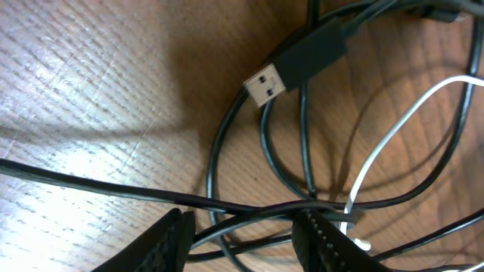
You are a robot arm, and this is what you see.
Input: What tool-frame translation puts the tip on the plug at (265, 85), in centimeters? Answer in a sentence.
Output: The TCP reaches the plug at (265, 85) after a tool-frame translation of 0.9cm to the right, 4.8cm up and 2.5cm forward.
